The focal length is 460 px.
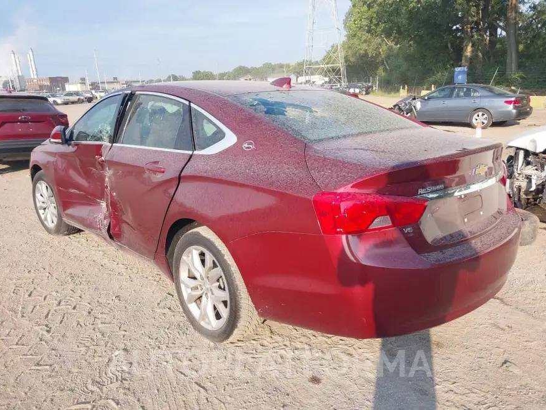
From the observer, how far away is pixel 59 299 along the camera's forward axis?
359 cm

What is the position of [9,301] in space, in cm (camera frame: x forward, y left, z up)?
(357, 206, -76)

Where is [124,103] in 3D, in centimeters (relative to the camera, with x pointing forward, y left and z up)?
(370, 121, 82)

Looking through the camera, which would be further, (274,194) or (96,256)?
(96,256)

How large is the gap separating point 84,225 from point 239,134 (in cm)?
216

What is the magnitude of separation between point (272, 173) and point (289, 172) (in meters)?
0.11

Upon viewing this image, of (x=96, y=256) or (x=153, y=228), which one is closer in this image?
(x=153, y=228)

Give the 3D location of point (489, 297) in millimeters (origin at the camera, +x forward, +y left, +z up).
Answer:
(2553, -1202, -513)

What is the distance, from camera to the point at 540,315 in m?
3.13

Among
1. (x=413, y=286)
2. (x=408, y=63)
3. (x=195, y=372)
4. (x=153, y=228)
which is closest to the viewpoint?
(x=413, y=286)

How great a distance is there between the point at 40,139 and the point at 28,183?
942 millimetres

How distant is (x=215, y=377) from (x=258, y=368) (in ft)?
0.83

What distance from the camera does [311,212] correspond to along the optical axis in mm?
2163

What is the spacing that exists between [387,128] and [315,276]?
1.33 meters

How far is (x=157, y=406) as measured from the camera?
2381 millimetres

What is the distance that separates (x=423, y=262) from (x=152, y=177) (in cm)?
185

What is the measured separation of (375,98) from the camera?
1558 inches

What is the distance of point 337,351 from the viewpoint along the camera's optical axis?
9.22 feet

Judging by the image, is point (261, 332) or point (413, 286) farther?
point (261, 332)

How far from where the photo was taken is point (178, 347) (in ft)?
9.52

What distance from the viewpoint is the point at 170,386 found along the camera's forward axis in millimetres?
2529

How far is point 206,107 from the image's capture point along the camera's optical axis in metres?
2.97

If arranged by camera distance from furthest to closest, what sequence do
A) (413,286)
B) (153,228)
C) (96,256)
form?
1. (96,256)
2. (153,228)
3. (413,286)
